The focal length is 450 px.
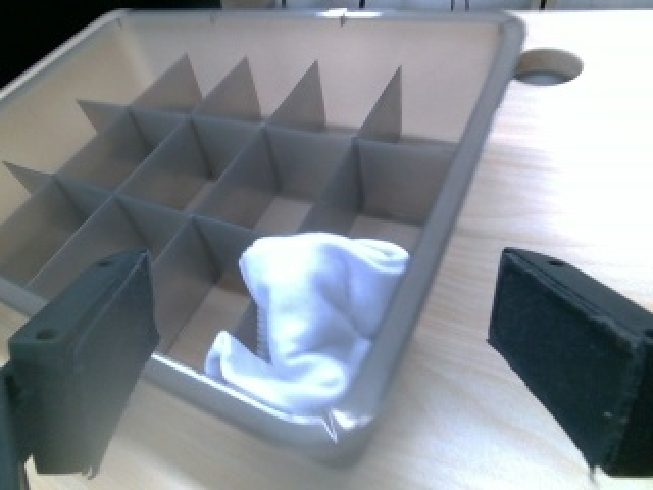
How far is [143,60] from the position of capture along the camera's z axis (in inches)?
13.96

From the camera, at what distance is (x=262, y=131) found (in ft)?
0.83

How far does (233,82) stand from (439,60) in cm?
13.8

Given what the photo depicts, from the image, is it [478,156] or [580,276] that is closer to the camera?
[580,276]

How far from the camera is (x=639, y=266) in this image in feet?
0.74

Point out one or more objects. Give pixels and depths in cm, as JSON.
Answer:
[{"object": "wall", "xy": [403, 319], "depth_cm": 13.3}]

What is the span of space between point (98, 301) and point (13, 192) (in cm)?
29.0

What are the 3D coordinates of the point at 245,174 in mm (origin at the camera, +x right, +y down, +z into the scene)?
(-47, -40, 252)

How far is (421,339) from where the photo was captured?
0.703ft

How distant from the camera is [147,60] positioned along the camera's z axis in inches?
13.96

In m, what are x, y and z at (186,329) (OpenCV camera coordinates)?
(-0.076, 0.046, 0.235)

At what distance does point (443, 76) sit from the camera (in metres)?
0.26

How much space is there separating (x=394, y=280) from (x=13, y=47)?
72.0cm

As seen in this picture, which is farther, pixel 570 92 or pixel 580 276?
pixel 570 92

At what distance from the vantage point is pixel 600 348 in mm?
72

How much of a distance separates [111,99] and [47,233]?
0.13 meters

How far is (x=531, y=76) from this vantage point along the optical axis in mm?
337

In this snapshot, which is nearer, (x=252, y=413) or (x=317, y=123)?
(x=252, y=413)
